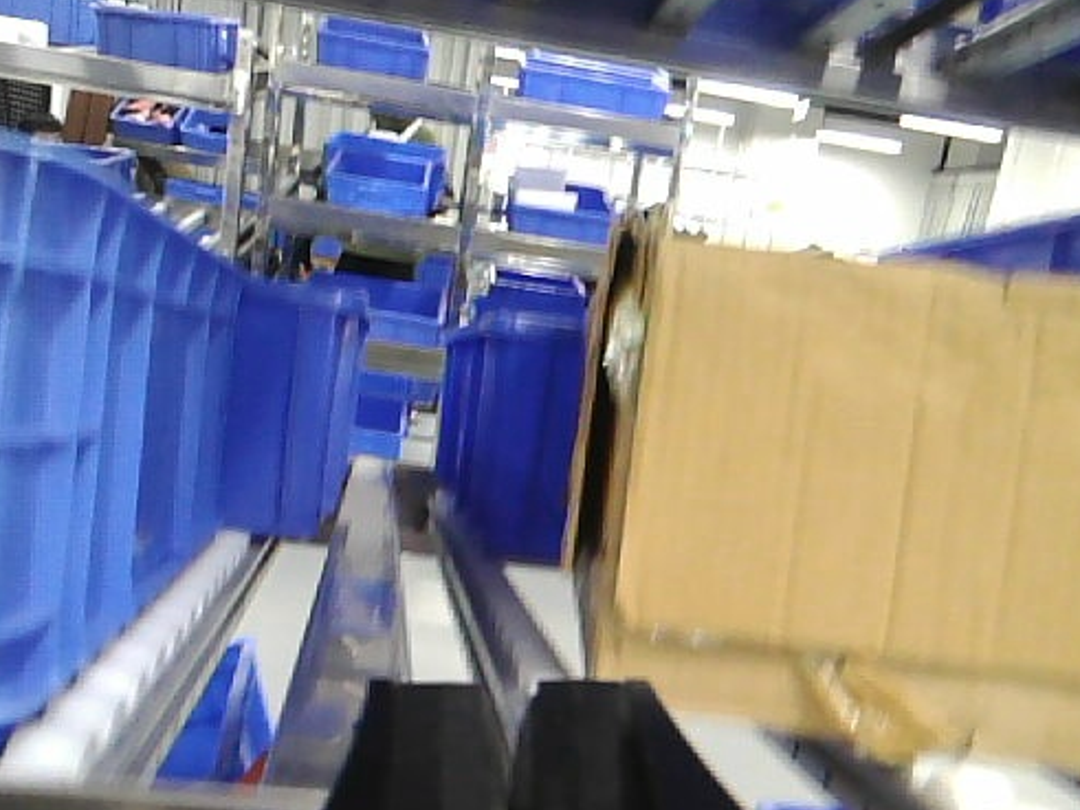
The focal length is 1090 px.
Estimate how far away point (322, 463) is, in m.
0.722
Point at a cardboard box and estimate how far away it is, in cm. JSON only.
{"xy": [927, 478], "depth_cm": 41.4}
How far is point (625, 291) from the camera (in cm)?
42.9
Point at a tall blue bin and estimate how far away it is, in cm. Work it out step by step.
Position in the image: (515, 368)
Edge pixels: (494, 555), (521, 312)
Size in pixels = sqrt((521 - 494)**2 + (555 - 312)**2) = 244 px
Real size ~ 16.8 cm
Distance from the camera = focal length * real size / size in pixels = 1090 * 16.8 / 244 = 75.0 cm
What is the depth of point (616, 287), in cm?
43.6
